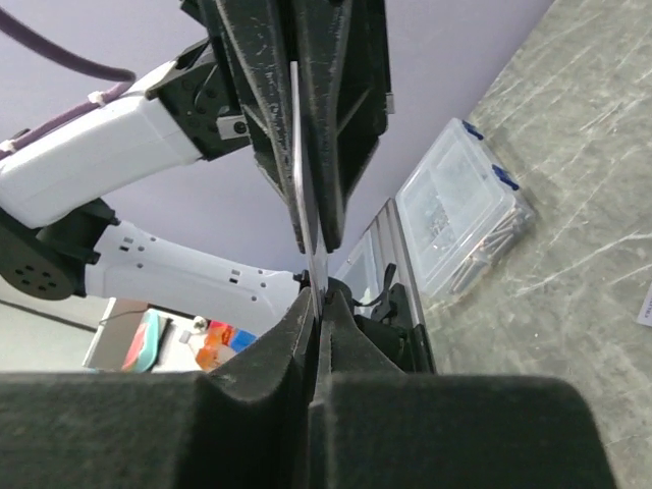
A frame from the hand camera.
[request] 40 centimetres: is the point at <646, 220> farther than that from the camera?
[reply] No
[request] Check which of the point at <421, 148> and the point at <573, 166> is farther from the camera.
[reply] The point at <421, 148>
[request] camera to the point at <427, 346> distance pls
Round it.
[reply] 48 centimetres
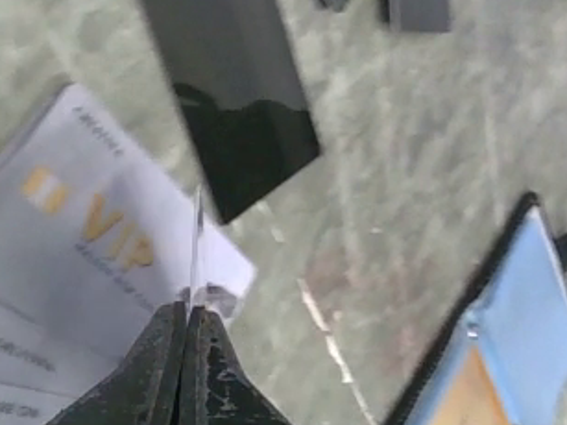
[request] 70 centimetres: is the point at <446, 137> farther than that from the camera?
[reply] No
[request] Check which of the point at <403, 187> and the point at <48, 109> is farther from the camera.
[reply] The point at <403, 187>
[request] camera to the point at <72, 189> distance pls
Round it.
[reply] 20 centimetres
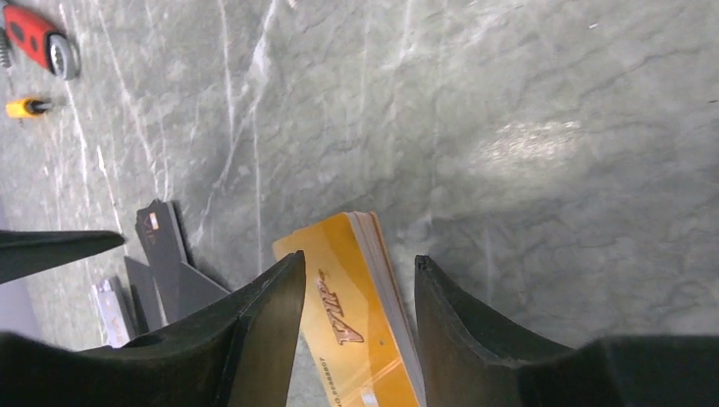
[request] 90 centimetres: is the point at <27, 12> farther than that from the camera?
[reply] No
[request] Check which of the point at <266, 54> and the point at <142, 68> is farther from the camera.
[reply] The point at <142, 68>
[request] camera to the point at <666, 232> distance pls
Round it.
[reply] 10 centimetres
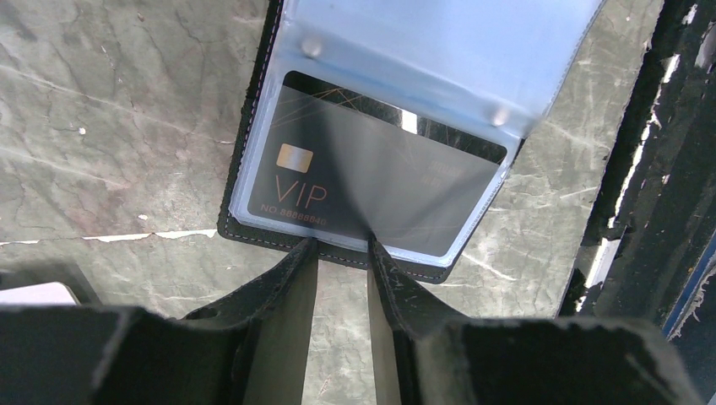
[request] 40 centimetres: is the point at <630, 219> farther than that from the camera?
[reply] No
[request] camera to the point at <61, 228> distance pls
Round it.
[reply] 14 centimetres
